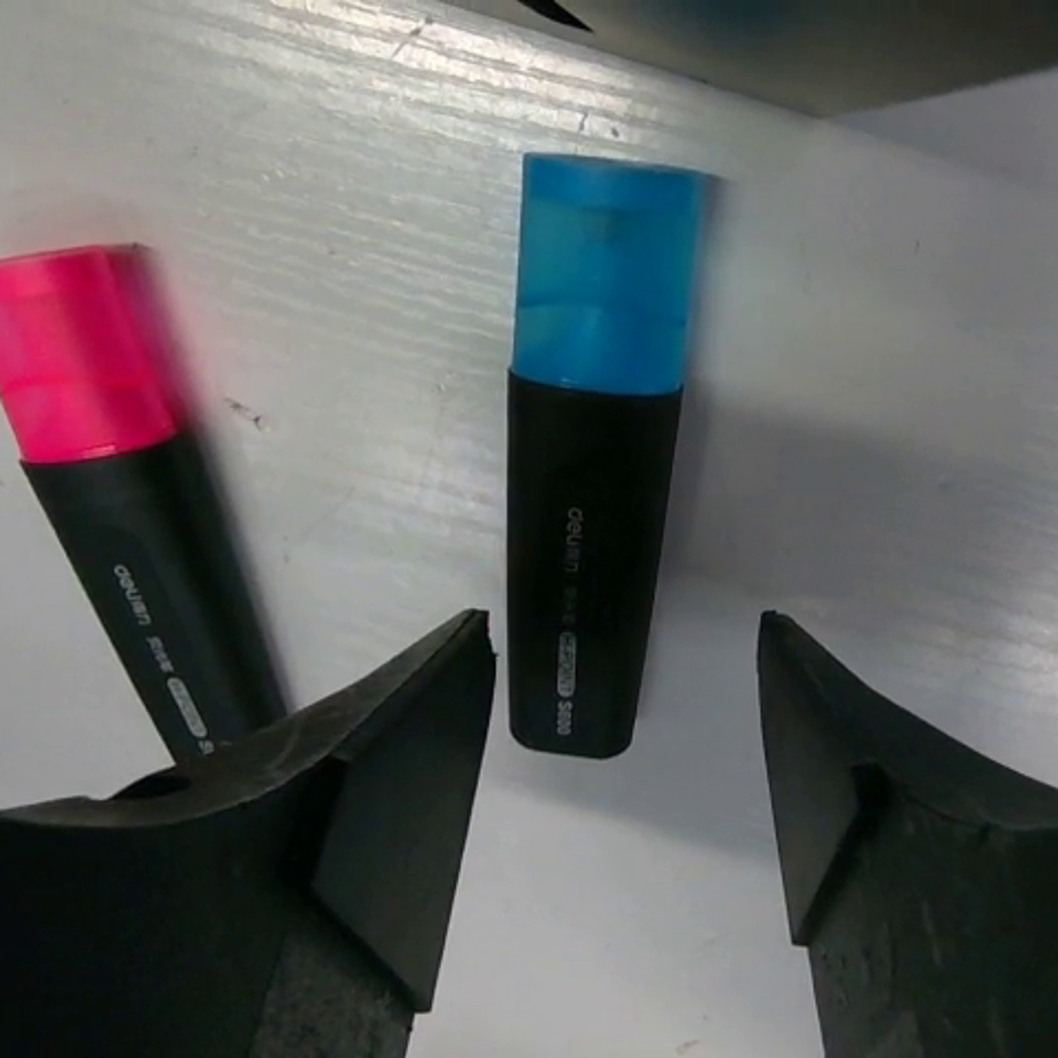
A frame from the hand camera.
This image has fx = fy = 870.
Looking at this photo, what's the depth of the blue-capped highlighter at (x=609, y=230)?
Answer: 12.1 cm
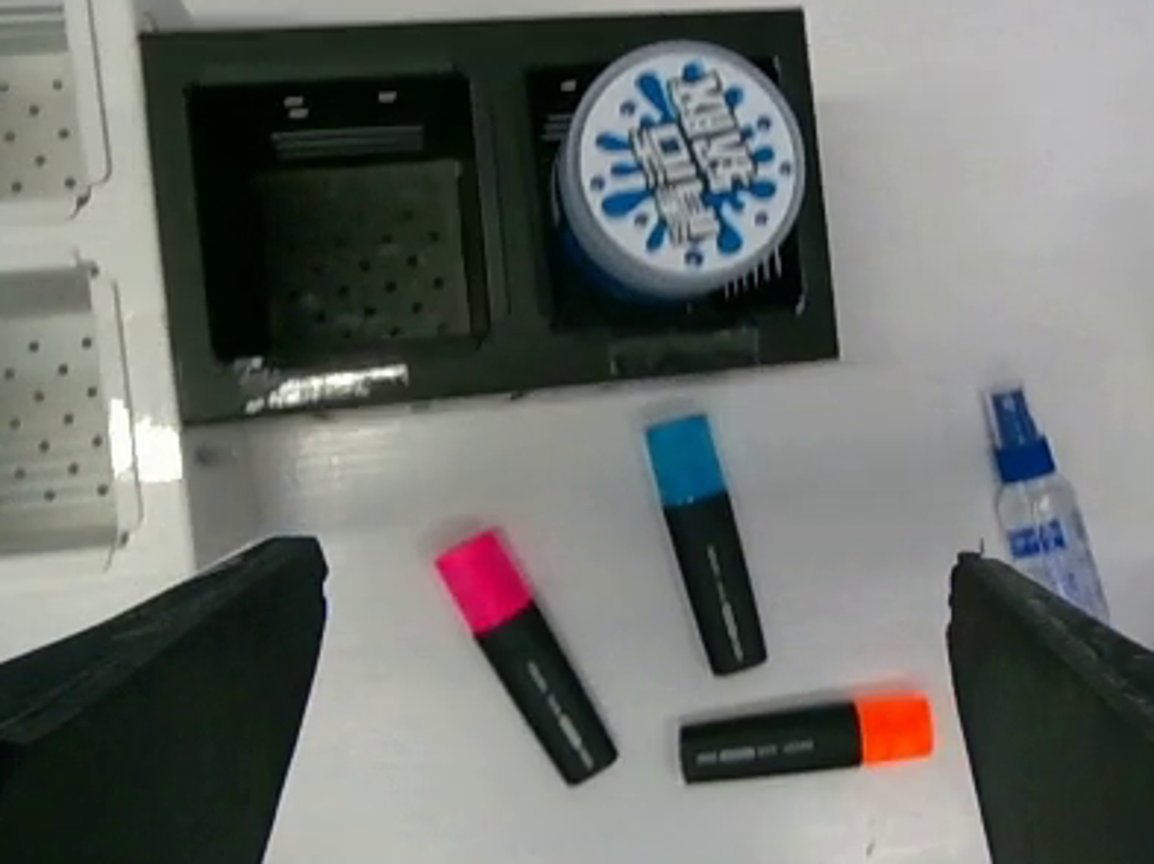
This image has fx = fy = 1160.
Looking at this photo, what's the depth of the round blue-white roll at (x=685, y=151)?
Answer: 30.1 cm
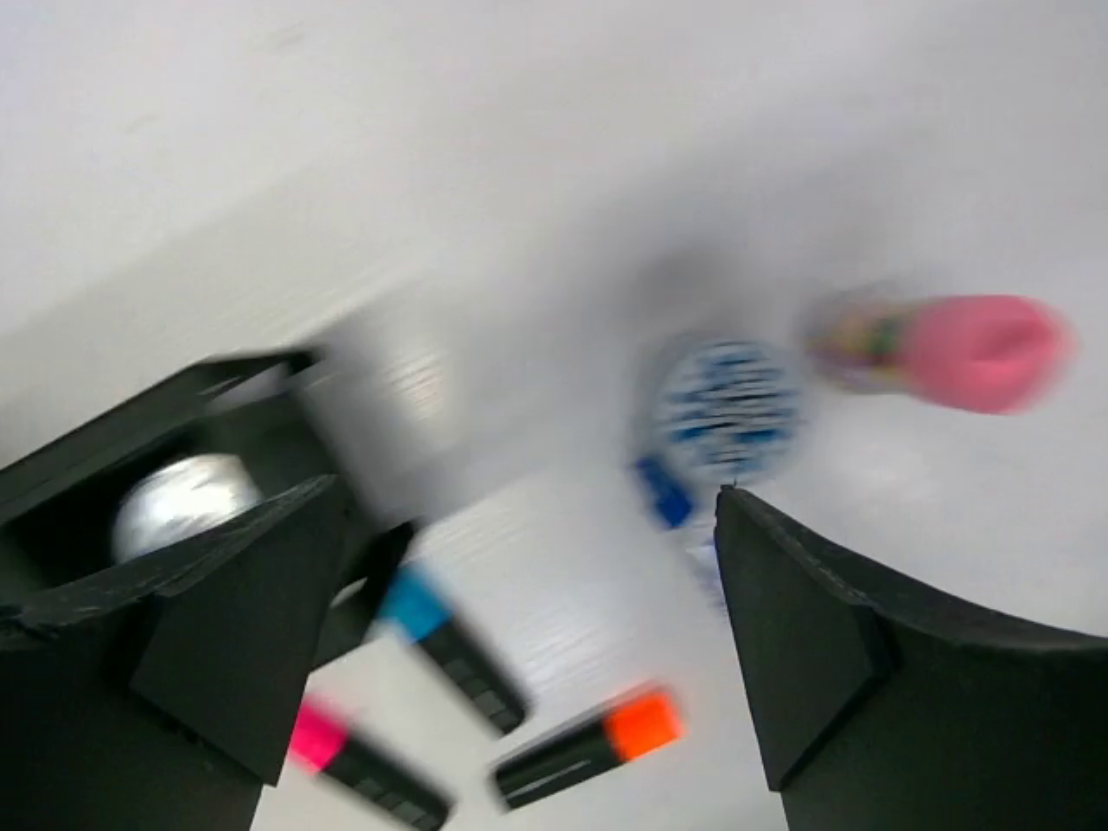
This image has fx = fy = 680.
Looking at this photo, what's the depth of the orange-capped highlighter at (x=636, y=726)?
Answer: 35.9 cm
